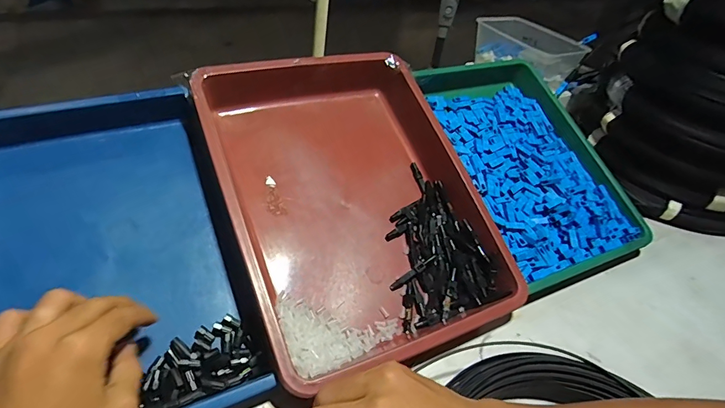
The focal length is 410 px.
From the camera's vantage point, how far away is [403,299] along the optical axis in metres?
0.432

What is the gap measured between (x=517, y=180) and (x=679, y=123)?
0.690ft

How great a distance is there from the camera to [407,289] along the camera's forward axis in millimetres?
437

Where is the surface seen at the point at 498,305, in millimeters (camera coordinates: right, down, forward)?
(138, 104, 424)

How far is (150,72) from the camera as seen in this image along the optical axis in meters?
2.087

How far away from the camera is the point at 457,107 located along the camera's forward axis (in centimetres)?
58.5

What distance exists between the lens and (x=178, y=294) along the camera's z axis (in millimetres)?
380

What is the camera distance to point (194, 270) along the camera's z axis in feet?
1.292

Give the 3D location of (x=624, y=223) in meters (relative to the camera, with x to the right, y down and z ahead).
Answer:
(0.336, 0.025, 0.541)

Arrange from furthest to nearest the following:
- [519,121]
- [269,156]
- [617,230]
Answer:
[519,121] → [617,230] → [269,156]

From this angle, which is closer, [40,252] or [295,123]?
[40,252]

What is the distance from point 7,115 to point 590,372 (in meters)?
0.577

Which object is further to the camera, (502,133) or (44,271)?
(502,133)

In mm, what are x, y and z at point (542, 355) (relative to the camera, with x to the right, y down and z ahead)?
(158, 134, 367)

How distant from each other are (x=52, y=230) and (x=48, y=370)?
18.0 centimetres

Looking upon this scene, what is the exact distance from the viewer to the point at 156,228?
39.6 centimetres

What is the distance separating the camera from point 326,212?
0.460m

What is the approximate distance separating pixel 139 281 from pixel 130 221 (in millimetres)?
59

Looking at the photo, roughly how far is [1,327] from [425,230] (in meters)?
0.375

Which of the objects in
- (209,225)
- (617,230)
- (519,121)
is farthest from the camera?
(519,121)

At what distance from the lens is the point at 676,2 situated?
0.526 m

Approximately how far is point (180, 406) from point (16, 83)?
2311 mm
